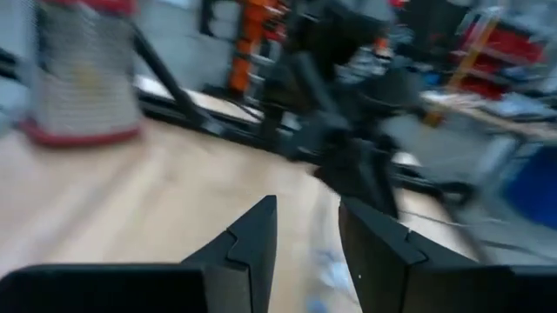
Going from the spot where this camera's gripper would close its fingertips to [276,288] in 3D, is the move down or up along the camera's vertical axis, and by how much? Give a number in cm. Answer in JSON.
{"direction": "down", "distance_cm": 12.3}

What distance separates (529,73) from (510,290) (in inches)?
202.97

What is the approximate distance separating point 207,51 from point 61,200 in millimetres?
2686

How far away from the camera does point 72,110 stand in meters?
0.379

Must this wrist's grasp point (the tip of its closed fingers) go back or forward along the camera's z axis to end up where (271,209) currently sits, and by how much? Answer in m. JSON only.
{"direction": "back", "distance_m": 0.018}

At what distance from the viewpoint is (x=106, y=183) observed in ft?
1.185

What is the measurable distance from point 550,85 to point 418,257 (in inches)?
216.94

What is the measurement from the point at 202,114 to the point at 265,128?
12.3 cm

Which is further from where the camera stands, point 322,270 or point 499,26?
point 499,26

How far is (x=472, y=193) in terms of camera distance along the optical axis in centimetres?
56.0

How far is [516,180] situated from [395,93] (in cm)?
318.8

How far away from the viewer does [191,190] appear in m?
0.395

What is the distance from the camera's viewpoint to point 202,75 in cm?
270.4

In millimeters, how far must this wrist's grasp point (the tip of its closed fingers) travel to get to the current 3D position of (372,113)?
183

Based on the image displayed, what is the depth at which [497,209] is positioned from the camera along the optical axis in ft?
8.181

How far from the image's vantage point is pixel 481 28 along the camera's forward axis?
3573 mm

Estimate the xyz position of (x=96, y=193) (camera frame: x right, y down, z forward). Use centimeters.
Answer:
(-22.7, 4.3, 34.3)

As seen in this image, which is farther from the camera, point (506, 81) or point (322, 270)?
point (506, 81)

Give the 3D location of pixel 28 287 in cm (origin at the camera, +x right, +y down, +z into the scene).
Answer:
(-3.2, 1.6, 3.5)

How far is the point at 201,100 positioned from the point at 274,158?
0.770 ft

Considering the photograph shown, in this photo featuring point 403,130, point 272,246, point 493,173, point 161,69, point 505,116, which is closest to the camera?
point 272,246

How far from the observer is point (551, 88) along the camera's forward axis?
3.931 meters

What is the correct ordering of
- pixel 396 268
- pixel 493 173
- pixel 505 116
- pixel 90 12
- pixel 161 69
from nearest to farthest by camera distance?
pixel 396 268 < pixel 90 12 < pixel 161 69 < pixel 505 116 < pixel 493 173

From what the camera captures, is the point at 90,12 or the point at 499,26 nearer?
the point at 90,12

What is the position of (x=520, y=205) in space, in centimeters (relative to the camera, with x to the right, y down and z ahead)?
(223.1, 43.8, 257.6)

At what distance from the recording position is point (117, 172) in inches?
15.08

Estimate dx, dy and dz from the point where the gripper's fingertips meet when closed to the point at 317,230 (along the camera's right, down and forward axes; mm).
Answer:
(42, 84, 290)
